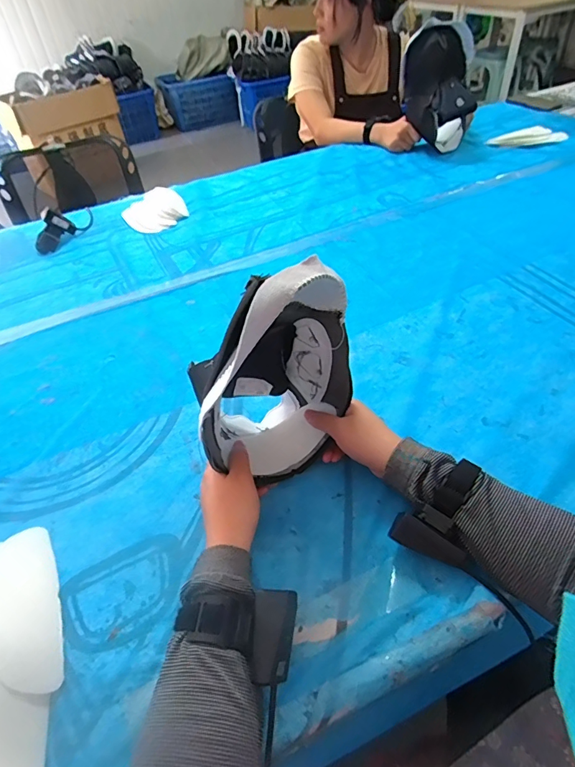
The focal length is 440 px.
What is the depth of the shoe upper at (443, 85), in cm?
112.9
